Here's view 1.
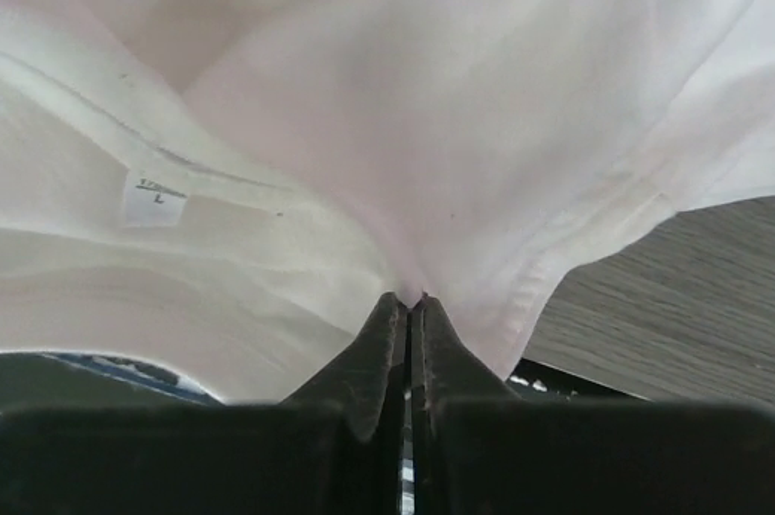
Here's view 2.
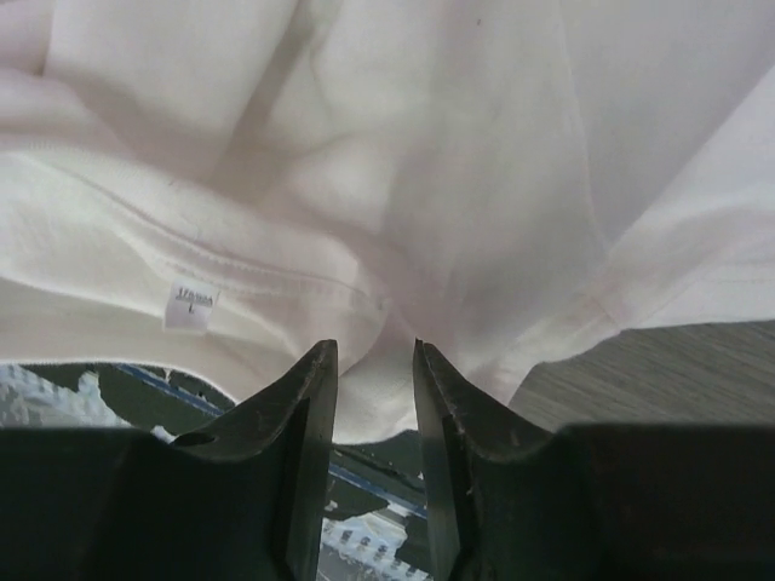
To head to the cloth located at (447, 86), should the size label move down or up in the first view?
up
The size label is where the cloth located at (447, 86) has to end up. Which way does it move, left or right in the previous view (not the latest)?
left
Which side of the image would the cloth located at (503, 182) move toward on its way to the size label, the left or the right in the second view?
left
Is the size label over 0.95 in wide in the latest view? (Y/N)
N
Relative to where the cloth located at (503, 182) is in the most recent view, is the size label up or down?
down
